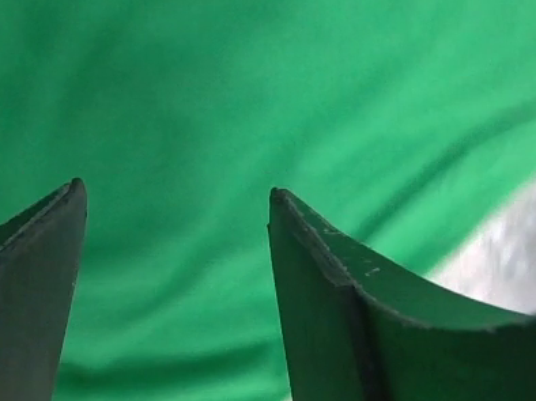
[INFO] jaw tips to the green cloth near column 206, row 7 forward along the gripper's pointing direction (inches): 3
